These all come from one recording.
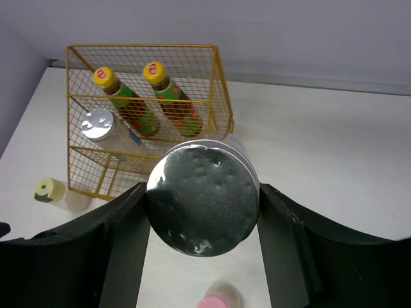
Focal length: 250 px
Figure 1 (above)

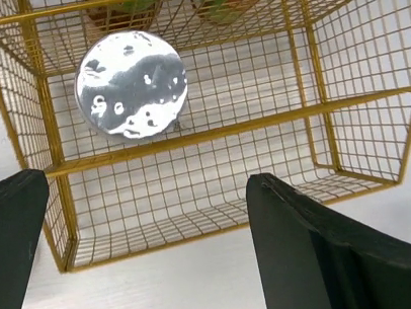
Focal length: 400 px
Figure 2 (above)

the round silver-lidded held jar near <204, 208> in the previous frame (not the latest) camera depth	12.2cm
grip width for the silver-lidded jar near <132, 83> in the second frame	5.5cm
